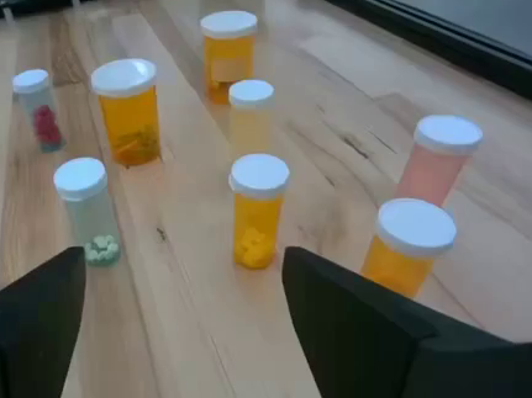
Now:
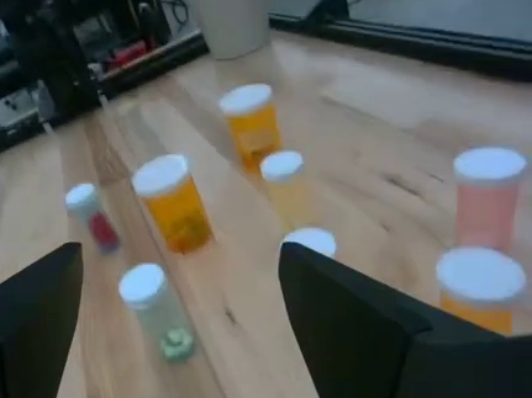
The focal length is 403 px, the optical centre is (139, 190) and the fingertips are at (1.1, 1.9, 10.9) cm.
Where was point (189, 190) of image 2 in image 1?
[148, 100]
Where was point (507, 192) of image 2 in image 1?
[456, 161]
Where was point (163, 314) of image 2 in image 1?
[94, 216]
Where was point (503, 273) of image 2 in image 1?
[440, 224]
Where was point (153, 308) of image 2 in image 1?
[85, 203]
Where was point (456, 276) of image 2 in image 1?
[395, 222]
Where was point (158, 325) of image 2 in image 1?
[86, 225]
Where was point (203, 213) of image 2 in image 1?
[156, 131]
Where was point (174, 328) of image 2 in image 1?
[102, 234]
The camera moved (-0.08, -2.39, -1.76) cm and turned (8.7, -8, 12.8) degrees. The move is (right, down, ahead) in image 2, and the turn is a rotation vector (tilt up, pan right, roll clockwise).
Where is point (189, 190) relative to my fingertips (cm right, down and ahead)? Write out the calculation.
In image 1: (148, 100)
Lens distortion: small
Corrected for the turn = (148, 100) rotated by (-8.7, 8, -12.8) degrees = (190, 156)
Shift in y = 156 − 190 = -34 px
Pixels from centre = 156 − 190 = -34 px
Depth = (focal length × move down − pixels from centre × move ahead) / shift = (403 × (-2.39) − (-34) × (-1.76)) / (-34) = (-963.17 − 59.84) / (-34) = -1023.01 / (-34) = 30.1 cm
Right of the camera = (x − centre x) × depth / focal length = (189 − 139) × 30.1 / 403 = 3.7 cm
Down from the camera = (y − centre y) × depth / focal length = (190 − 190) × 30.1 / 403 = 0.0 cm
Offset = (right, down, depth) − fingertips = (3.7, 0.0, 30.1) − (1.1, 1.9, 10.9) = (2.6, -1.9, 19.2) cm
If I closed now, would that point be between the fingertips? no
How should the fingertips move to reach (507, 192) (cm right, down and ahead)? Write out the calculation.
In image 1: (456, 161)
Lens distortion: small
Corrected for the turn = (456, 161) rotated by (-8.7, 8, -12.8) degrees = (543, 138)
Shift in y = 138 − 192 = -54 px
Pixels from centre = 138 − 190 = -52 px
Depth = (focal length × move down − pixels from centre × move ahead) / shift = (403 × (-2.39) − (-52) × (-1.76)) / (-54) = (-963.17 − 91.52) / (-54) = -1054.69 / (-54) = 19.5 cm
Right of the camera ≈ 18.1 cm
Down from the camera ≈ 0.1 cm
Offset = (right, down, depth) − fingertips = (18.1, 0.1, 19.5) − (1.1, 1.9, 10.9) = (17.0, -1.8, 8.6) cm
If I closed now, would that point be between the fingertips? no
